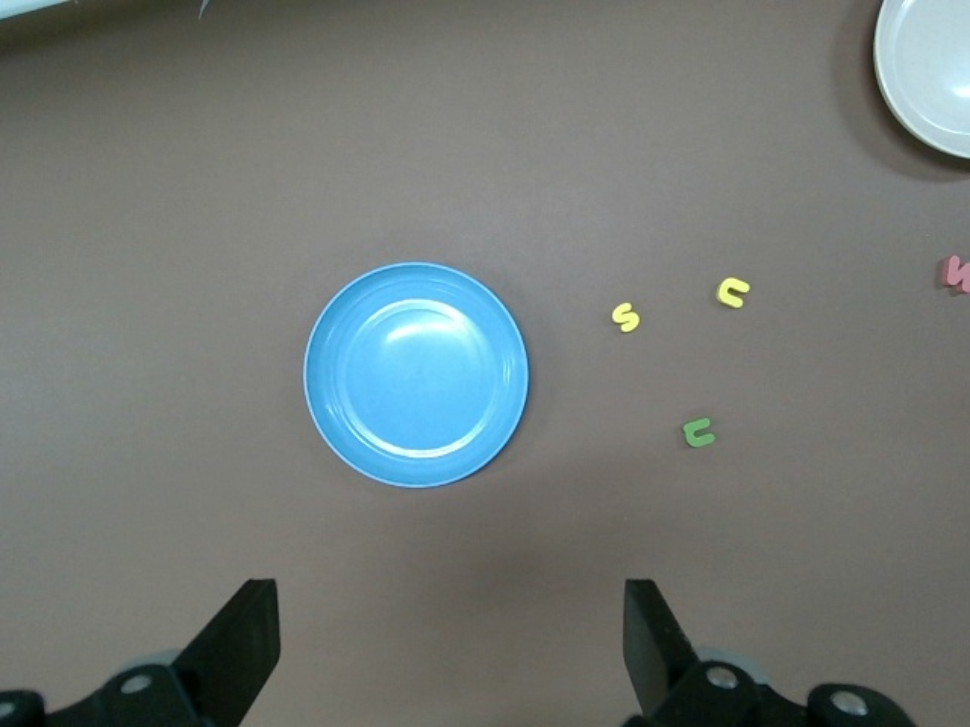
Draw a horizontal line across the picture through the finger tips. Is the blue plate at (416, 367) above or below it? In the picture, the blue plate at (416, 367) is above the finger tips.
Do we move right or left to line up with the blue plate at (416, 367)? It's left for the blue plate at (416, 367).
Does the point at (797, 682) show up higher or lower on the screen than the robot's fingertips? The point at (797, 682) is lower in the camera image.
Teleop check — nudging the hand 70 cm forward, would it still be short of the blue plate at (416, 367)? Nope
